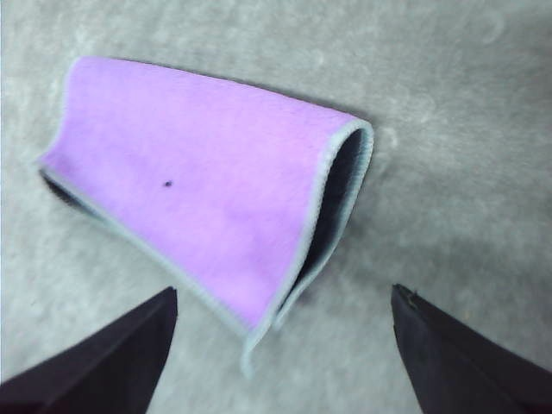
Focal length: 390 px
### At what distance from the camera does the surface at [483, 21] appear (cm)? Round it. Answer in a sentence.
The camera is separated from the surface at [483, 21] by 17 cm.

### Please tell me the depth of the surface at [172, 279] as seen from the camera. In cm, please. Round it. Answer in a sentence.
The estimated depth of the surface at [172, 279] from the camera is 24 cm.

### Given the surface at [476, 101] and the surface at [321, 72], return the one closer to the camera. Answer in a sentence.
Of the surface at [476, 101] and the surface at [321, 72], nearest the camera position is the surface at [476, 101].

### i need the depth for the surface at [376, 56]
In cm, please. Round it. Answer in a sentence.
The camera sees the surface at [376, 56] at a depth of 19 cm.

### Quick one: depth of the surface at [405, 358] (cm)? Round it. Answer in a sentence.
The range from the camera to the surface at [405, 358] is 11 cm.

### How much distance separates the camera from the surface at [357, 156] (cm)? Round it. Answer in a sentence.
Along the camera's viewing axis, the surface at [357, 156] is 18 cm out.

